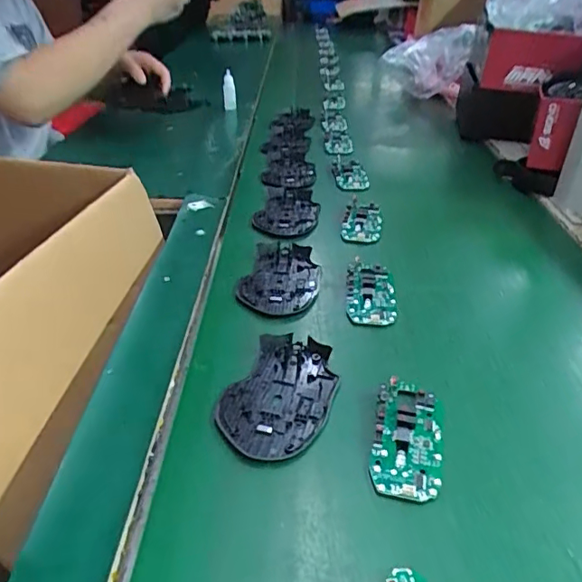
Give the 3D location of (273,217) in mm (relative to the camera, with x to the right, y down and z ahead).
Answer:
(-20, -82, 586)

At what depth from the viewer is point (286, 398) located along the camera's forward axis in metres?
0.383

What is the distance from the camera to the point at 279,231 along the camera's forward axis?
56.9 cm

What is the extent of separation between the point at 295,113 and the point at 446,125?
0.938 ft

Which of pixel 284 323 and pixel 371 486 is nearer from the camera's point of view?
pixel 371 486

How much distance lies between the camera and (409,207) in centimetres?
64.0

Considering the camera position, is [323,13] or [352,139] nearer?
[352,139]

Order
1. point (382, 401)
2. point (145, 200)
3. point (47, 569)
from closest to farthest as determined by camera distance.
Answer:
point (47, 569), point (382, 401), point (145, 200)

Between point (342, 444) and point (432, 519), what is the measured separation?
0.230 feet

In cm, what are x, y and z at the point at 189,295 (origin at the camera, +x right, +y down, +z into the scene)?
(-9.1, 0.4, 47.4)

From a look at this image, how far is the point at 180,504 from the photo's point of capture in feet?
1.035

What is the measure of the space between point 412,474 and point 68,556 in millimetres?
202

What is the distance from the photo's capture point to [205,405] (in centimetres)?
37.7

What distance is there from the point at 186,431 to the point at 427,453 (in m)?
0.162

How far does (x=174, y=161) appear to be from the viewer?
31.17 inches

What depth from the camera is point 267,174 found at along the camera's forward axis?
26.92 inches

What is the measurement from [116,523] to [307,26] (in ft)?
3.186

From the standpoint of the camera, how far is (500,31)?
0.717 metres

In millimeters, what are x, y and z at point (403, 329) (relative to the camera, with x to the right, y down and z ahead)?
(97, 33, 453)

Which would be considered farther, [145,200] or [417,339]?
[145,200]

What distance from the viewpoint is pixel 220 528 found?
0.302 m

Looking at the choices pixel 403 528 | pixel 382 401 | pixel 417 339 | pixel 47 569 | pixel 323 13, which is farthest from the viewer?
pixel 323 13

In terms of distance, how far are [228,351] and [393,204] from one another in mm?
320
